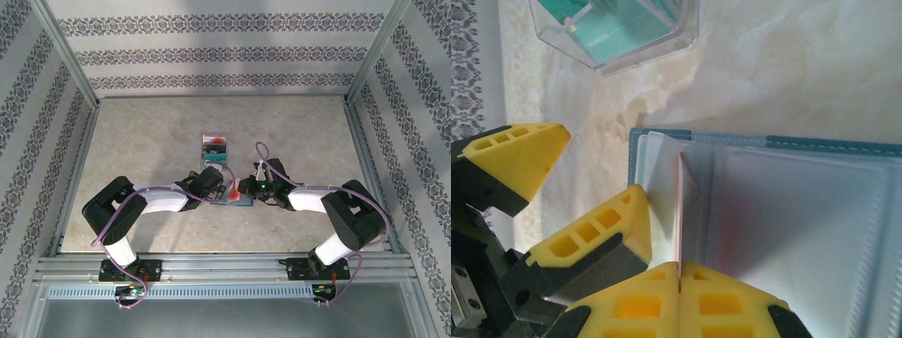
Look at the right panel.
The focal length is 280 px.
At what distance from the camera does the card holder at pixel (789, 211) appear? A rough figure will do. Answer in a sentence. Judging by eye, the card holder at pixel (789, 211) is 96 mm from the camera.
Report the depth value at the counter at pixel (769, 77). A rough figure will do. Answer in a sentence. Judging by eye, the counter at pixel (769, 77) is 103 mm from the camera.
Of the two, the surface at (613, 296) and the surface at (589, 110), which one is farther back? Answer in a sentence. When the surface at (613, 296) and the surface at (589, 110) are compared by camera distance, the farther is the surface at (589, 110).
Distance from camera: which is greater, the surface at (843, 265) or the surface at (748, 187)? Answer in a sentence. For the surface at (843, 265) versus the surface at (748, 187), the deeper object is the surface at (748, 187).
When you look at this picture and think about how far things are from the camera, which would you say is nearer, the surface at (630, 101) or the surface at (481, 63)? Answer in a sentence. The surface at (630, 101) and the surface at (481, 63) differ in depth, and the closer of them is the surface at (630, 101).
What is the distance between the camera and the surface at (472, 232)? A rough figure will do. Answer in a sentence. The surface at (472, 232) has a depth from the camera of 143 mm.
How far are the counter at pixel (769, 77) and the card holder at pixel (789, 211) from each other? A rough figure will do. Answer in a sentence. Measured point to point, the counter at pixel (769, 77) and the card holder at pixel (789, 211) are 50 mm apart.
